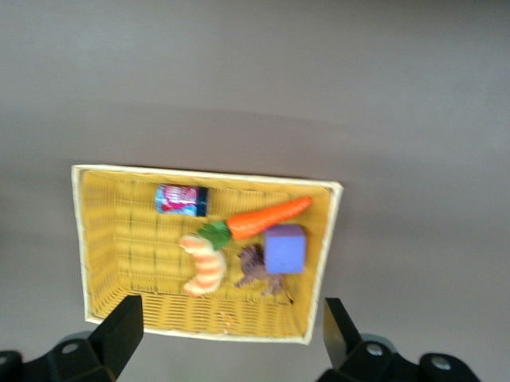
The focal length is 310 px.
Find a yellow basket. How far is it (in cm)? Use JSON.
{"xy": [131, 255], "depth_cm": 54.9}
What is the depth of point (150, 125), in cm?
48.3
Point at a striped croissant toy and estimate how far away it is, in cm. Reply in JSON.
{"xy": [209, 260], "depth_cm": 51.4}
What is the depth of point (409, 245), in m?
0.55
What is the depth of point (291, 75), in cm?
46.5
